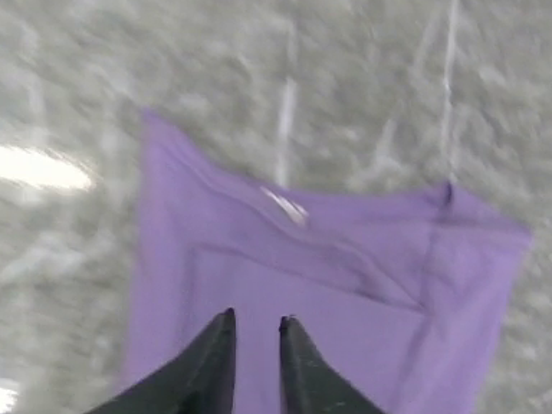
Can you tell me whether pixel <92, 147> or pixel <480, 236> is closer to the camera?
pixel <92, 147>

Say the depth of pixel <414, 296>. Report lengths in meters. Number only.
0.334

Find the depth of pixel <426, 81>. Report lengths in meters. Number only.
0.335

